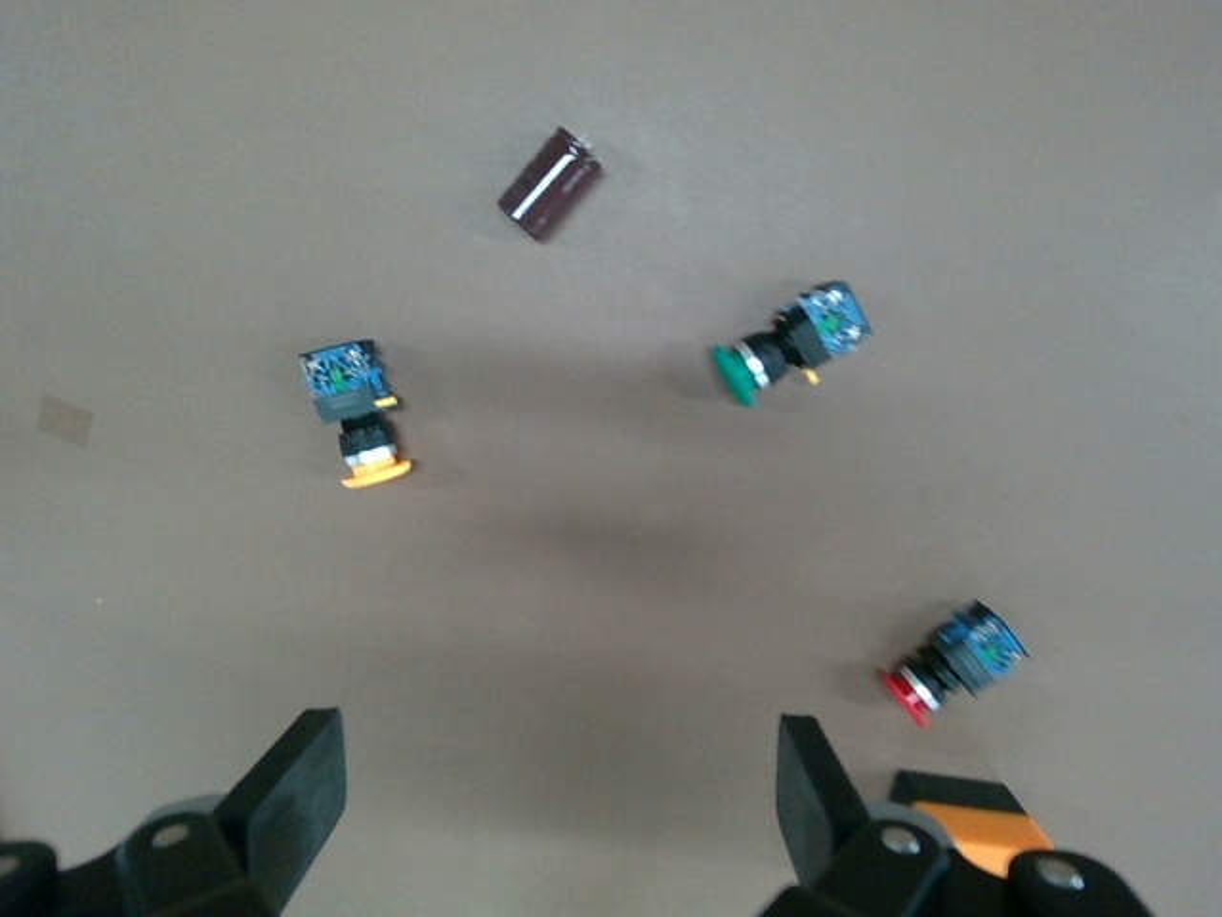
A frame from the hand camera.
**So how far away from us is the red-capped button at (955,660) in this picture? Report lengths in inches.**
17.1

